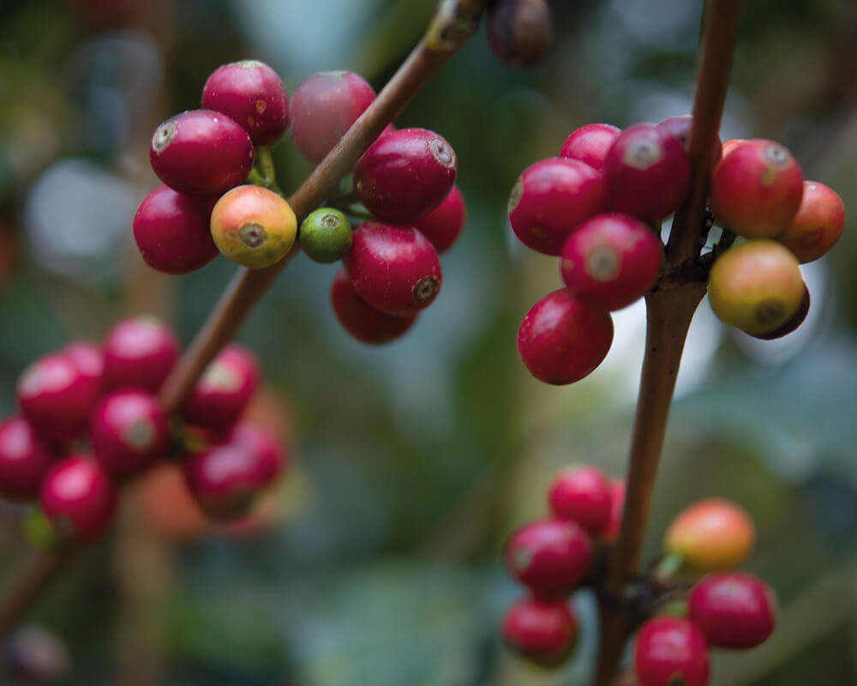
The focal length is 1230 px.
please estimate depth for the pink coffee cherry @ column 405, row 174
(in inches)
6.9

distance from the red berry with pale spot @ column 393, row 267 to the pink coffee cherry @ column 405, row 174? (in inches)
0.5

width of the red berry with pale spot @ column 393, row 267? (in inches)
0.5

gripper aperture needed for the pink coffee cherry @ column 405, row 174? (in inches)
0.5

